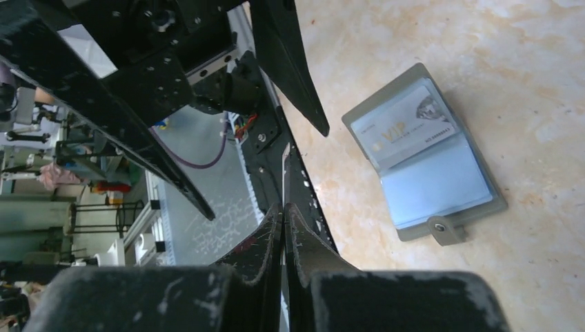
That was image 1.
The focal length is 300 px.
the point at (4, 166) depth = 109in
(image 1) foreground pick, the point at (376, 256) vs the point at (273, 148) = the point at (376, 256)
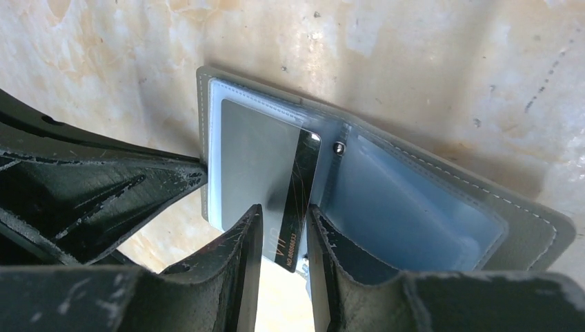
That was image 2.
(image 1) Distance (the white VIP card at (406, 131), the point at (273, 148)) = 9in
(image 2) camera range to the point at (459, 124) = 4in
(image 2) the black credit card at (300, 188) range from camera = 5in
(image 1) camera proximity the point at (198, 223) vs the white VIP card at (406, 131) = the white VIP card at (406, 131)
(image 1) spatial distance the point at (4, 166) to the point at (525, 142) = 151in
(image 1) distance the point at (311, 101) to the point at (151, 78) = 4in
